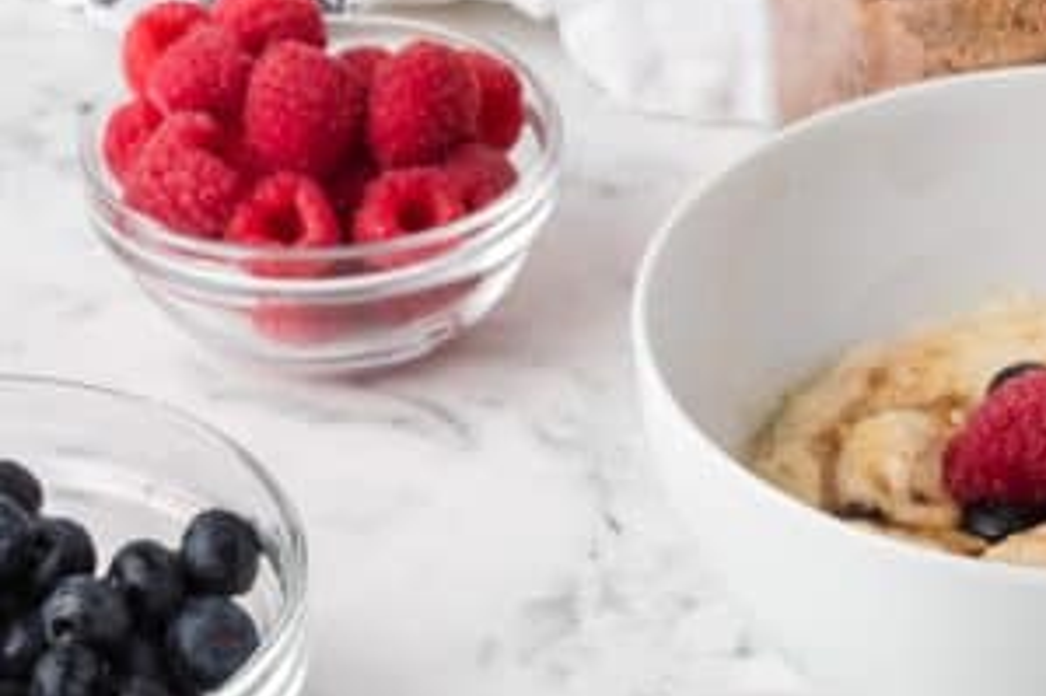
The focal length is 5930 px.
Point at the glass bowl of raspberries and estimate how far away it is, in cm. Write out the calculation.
Position in the image: (320, 176)
Edges: (82, 138), (547, 211)
Size in pixels = √((547 - 82)² + (211 - 138)²) = 471 px
Physical size ≈ 8.4 cm
Depth = focal length · physical size / size in pixels = 5930 · 8.4 / 471 = 105.8 cm
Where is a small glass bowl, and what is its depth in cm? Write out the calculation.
Position in the image: (341, 278)
Edges: (148, 292), (554, 204)
Size in pixels = √((554 - 148)² + (292 - 204)²) = 415 px
Physical size ≈ 7.4 cm
Depth = focal length · physical size / size in pixels = 5930 · 7.4 / 415 = 105.7 cm
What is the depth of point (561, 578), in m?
1.014
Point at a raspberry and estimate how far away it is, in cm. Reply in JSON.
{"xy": [1026, 445], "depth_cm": 96.6}
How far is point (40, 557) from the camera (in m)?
0.941
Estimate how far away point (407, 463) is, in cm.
104.7
